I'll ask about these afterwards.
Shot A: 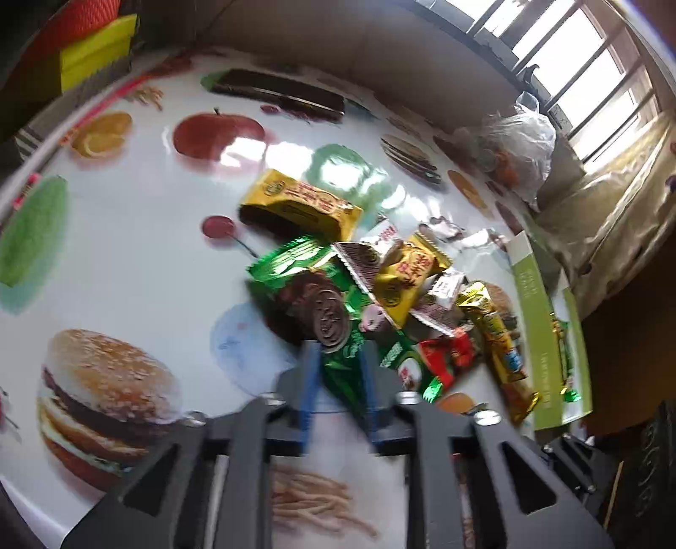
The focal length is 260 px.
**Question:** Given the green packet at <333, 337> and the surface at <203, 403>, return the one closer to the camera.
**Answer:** the surface at <203, 403>

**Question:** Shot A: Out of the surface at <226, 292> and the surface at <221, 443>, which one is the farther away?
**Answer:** the surface at <226, 292>

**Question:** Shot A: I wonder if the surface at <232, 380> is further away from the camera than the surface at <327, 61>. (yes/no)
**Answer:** no

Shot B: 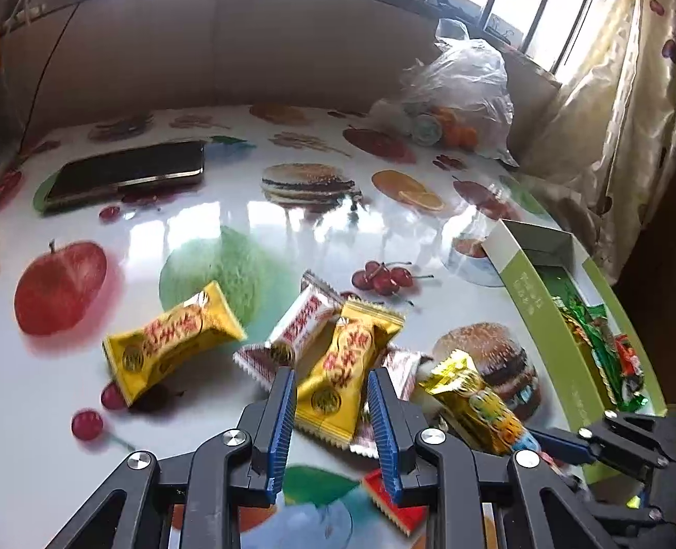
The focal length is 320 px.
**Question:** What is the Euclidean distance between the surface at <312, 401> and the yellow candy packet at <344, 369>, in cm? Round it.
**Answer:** 2 centimetres

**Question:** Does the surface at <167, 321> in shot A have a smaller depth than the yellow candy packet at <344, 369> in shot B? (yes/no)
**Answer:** yes

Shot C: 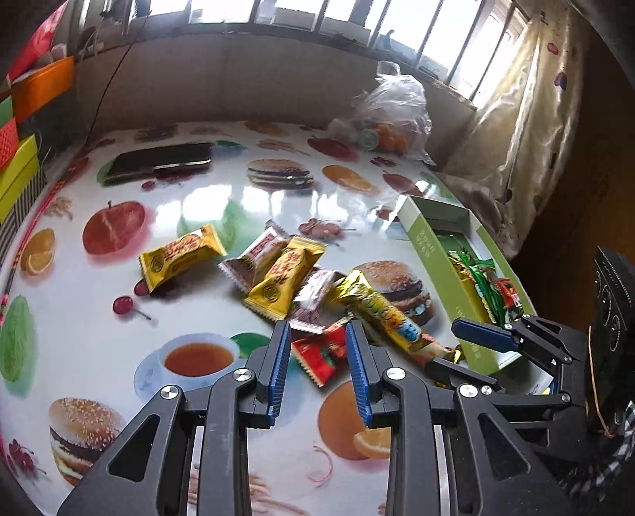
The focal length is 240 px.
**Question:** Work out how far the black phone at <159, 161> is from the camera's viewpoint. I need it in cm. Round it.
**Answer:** 27 centimetres

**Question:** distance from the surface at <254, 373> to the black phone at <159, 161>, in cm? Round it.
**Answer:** 33 centimetres

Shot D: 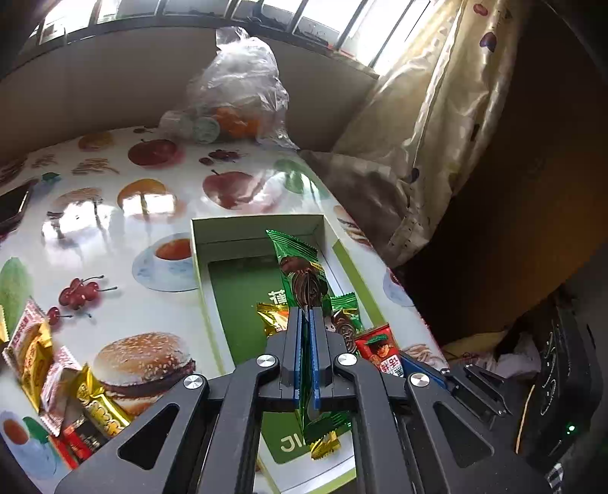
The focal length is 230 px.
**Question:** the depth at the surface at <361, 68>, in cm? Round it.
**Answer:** 47 centimetres

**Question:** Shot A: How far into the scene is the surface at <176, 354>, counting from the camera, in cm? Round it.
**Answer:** 10 centimetres

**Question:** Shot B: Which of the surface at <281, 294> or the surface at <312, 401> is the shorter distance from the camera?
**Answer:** the surface at <312, 401>

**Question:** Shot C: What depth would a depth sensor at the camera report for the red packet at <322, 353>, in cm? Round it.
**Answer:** 17 centimetres

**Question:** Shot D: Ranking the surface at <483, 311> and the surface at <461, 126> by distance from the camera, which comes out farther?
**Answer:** the surface at <483, 311>

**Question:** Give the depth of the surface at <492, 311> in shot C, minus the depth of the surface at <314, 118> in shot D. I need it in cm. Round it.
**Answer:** -33 centimetres

